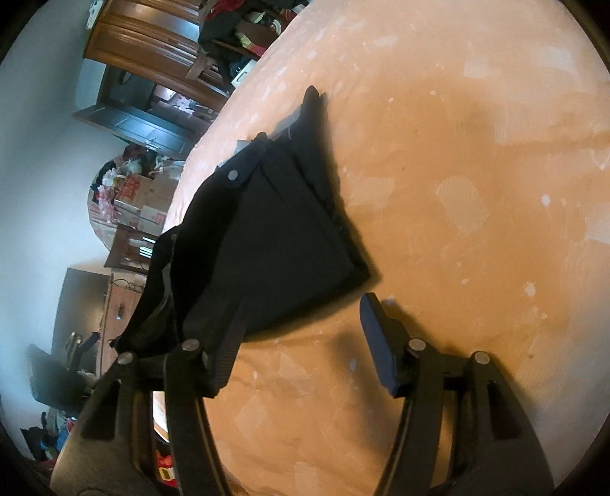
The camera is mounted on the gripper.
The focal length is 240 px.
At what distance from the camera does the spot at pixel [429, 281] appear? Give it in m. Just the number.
0.095
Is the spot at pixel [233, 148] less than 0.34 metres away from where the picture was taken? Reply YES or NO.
NO
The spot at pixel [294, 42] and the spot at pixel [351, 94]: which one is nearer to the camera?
spot at pixel [351, 94]
